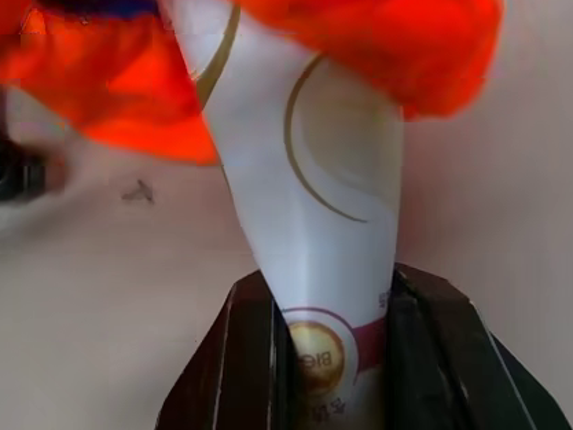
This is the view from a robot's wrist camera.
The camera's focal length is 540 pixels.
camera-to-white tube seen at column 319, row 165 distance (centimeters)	7.0
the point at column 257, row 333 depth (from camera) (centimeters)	6.8
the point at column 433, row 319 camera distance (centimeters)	6.9
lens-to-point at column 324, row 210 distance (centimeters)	7.1
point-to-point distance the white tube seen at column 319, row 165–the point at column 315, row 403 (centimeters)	3.2
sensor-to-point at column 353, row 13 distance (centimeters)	6.3
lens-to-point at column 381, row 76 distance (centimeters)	7.0
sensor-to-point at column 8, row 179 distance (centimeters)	13.4
